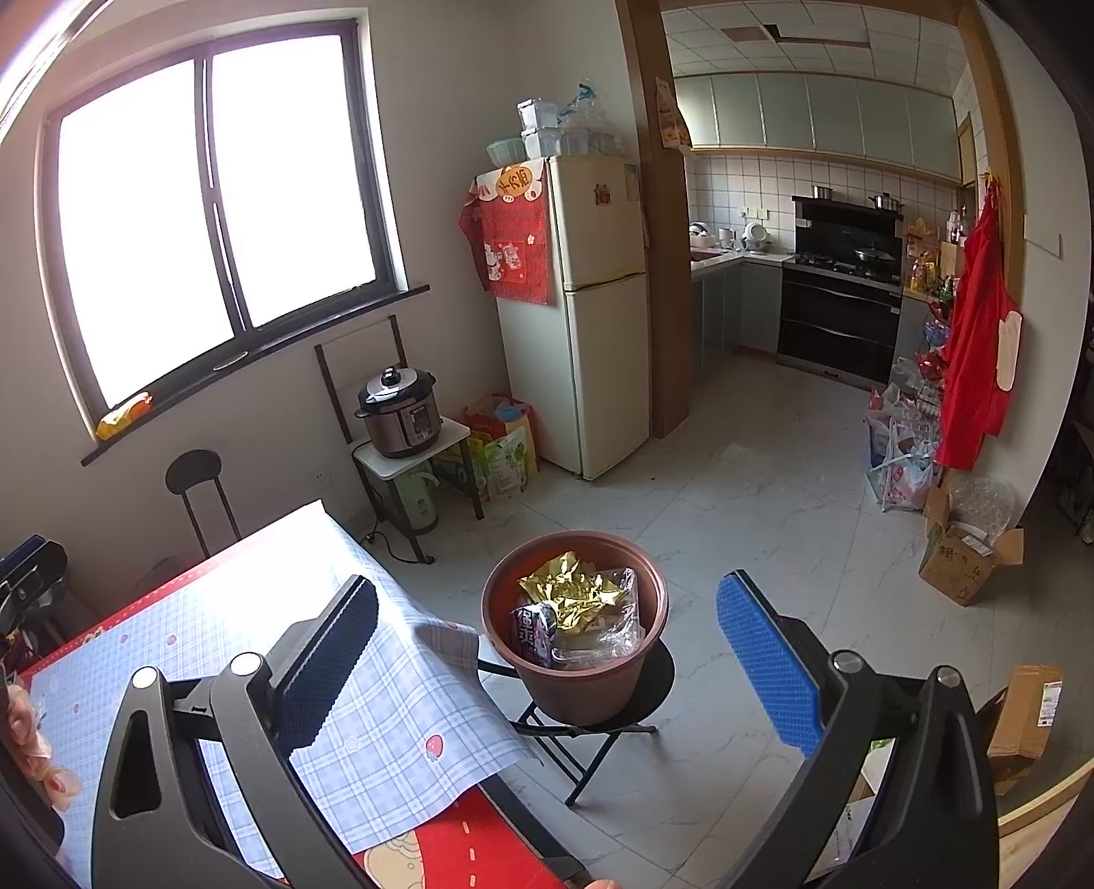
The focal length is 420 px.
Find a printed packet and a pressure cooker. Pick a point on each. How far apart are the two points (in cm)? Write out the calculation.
Printed packet: pixel (534, 633), depth ≈ 54.4 cm
Pressure cooker: pixel (401, 414), depth ≈ 135.2 cm
Gap across the image ≈ 60.3 cm
Depth gap = 135.2 − 54.4 = 80.8 cm
Total distance = √(gap across the image² + depth gap²) = √(60.3² + 80.8²) = 100.8 cm
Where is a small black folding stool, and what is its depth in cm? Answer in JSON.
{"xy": [602, 725], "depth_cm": 62.2}
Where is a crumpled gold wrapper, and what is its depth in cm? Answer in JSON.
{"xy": [575, 592], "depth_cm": 60.1}
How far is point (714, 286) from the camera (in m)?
2.46
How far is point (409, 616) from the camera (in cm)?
48.0
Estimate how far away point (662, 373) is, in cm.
196.0
